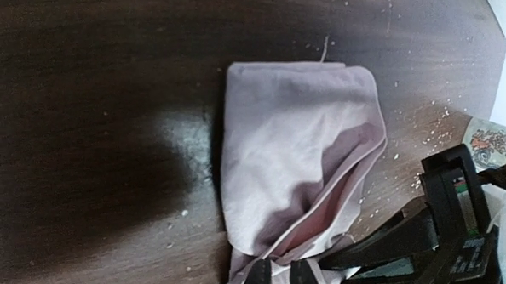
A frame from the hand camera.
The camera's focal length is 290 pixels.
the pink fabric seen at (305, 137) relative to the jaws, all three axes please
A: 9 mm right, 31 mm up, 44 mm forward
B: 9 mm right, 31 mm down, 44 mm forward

A

